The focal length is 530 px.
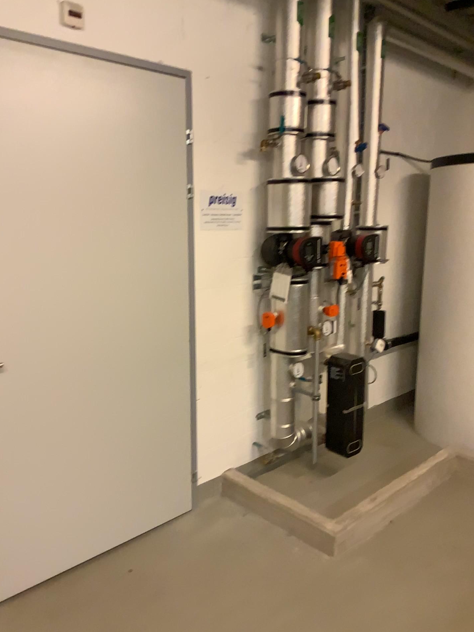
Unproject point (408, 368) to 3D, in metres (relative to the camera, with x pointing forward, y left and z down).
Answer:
(4.39, -1.42, 0.43)

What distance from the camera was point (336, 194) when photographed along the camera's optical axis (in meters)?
2.94

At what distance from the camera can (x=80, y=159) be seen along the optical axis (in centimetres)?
216

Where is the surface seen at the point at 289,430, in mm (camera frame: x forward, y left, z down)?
(3141, -307, 678)

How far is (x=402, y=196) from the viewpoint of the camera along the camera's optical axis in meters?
4.05

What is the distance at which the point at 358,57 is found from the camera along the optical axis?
128 inches

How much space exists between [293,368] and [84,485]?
4.11ft

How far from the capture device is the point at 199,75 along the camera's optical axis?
256 cm

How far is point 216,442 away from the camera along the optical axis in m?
3.00

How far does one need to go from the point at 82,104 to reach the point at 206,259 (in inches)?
37.5

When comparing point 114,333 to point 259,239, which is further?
point 259,239

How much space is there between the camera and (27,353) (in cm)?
213

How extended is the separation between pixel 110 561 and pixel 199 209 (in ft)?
5.74

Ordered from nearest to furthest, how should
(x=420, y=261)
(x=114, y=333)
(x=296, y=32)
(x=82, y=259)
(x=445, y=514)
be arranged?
(x=82, y=259), (x=114, y=333), (x=296, y=32), (x=445, y=514), (x=420, y=261)

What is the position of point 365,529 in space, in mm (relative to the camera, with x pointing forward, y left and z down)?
(2661, -645, 1071)

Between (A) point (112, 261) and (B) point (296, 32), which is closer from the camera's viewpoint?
(A) point (112, 261)

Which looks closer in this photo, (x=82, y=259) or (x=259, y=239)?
(x=82, y=259)

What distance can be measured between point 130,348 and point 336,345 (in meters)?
1.38

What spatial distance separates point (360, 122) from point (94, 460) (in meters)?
2.52

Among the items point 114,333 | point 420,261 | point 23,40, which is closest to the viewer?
point 23,40

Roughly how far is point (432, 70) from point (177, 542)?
3.82 meters

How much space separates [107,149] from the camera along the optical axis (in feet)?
7.35

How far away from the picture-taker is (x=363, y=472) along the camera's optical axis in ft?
10.8
